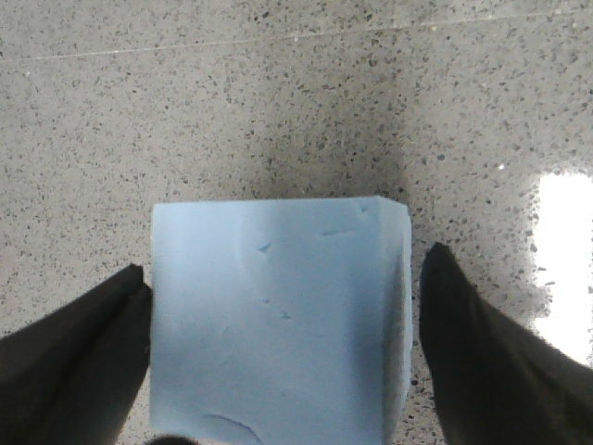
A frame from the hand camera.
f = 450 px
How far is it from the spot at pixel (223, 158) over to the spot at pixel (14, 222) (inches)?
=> 6.1
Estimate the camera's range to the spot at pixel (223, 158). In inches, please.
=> 9.6
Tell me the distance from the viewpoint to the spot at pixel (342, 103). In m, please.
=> 0.223
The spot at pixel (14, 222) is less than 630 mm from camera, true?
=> Yep.
